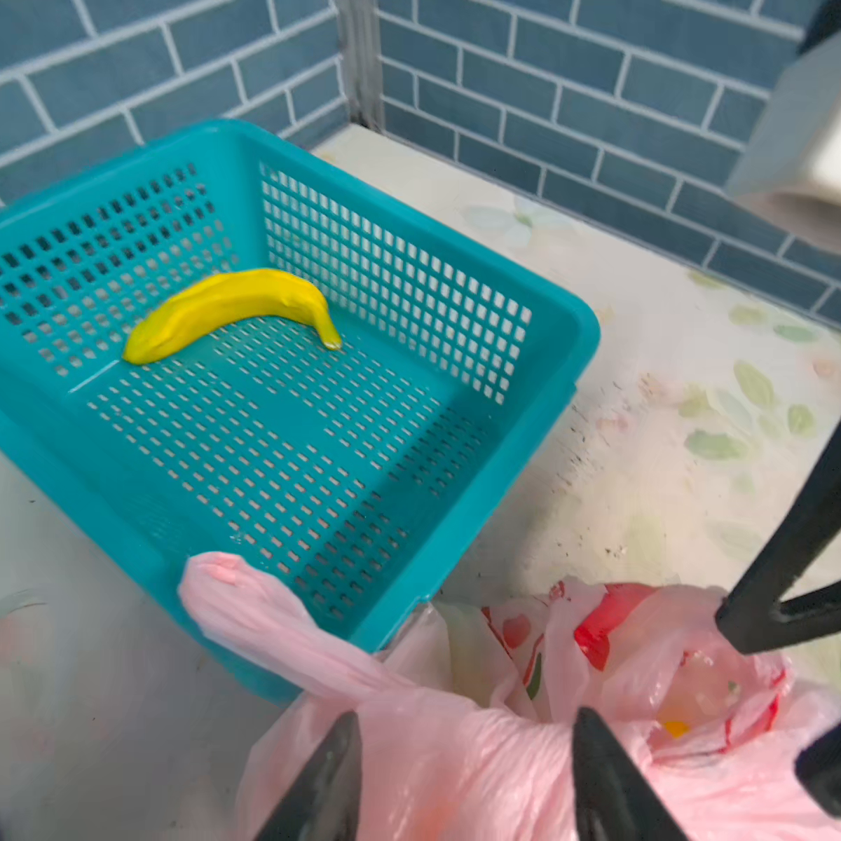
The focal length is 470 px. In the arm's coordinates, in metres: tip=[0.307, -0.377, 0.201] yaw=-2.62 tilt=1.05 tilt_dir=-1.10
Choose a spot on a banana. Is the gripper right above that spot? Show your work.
Banana: pixel (236, 296)
Where the gripper would land: (445, 748)
Error right in the image ≈ -0.165 m
Error up in the image ≈ 0.305 m
Image right, in the arm's axes = (cos(yaw), sin(yaw)) = (cos(-2.62), sin(-2.62)) = (-0.867, -0.498)
Image up, in the arm's axes = (-sin(yaw), cos(yaw)) = (0.498, -0.867)
Move = error right × image right + error up × image up = -0.165 × (-0.867, -0.498) + 0.305 × (0.498, -0.867) = (0.295, -0.182) m
Target = tip + move = (0.307, -0.377) + (0.295, -0.182) = (0.602, -0.559) m
Distance to move = √(0.295² + (-0.182)²) = 0.347 m
Lined up (within 0.02 m)? 0.347 ≥ 0.02, so no
